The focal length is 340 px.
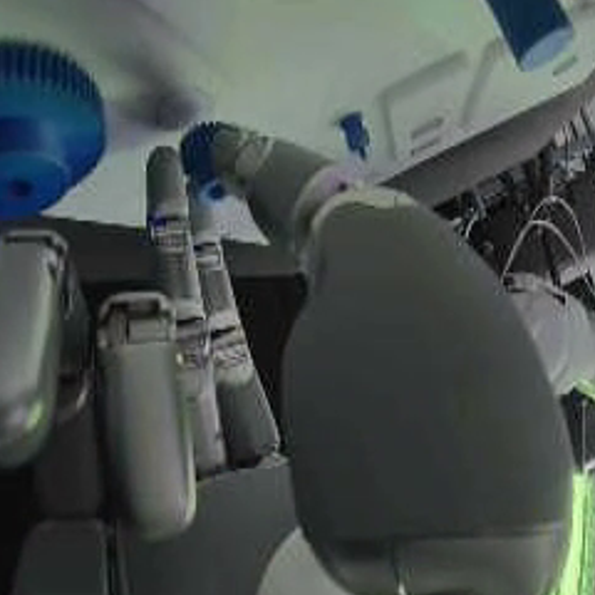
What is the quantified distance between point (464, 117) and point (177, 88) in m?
0.22

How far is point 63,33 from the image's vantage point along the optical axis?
6.4 centimetres

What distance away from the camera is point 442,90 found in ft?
0.55

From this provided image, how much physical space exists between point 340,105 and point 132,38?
0.368 feet

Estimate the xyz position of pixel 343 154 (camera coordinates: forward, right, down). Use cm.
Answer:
(22.1, 3.2, -7.8)

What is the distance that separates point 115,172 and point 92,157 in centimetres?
4.3

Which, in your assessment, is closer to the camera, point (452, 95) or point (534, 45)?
point (534, 45)

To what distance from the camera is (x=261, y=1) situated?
79 mm

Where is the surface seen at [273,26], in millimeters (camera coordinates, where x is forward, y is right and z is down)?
(91, -7, -68)

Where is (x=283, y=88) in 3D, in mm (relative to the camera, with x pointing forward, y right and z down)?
(130, -5, -71)

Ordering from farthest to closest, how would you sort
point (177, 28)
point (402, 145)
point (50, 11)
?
point (402, 145)
point (177, 28)
point (50, 11)

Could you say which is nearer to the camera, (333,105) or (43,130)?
(43,130)

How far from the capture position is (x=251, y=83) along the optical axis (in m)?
0.12

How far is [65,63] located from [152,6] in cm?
3.0

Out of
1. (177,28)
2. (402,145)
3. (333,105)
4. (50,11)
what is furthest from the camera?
(402,145)

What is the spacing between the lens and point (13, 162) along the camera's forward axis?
0.221 feet

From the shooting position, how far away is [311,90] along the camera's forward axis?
0.14 meters

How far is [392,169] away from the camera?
0.991ft

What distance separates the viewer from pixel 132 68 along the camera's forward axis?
88 millimetres

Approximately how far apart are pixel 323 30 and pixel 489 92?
0.538 feet

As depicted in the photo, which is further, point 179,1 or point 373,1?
point 373,1

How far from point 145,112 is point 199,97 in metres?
0.02

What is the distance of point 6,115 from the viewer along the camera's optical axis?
0.06 metres
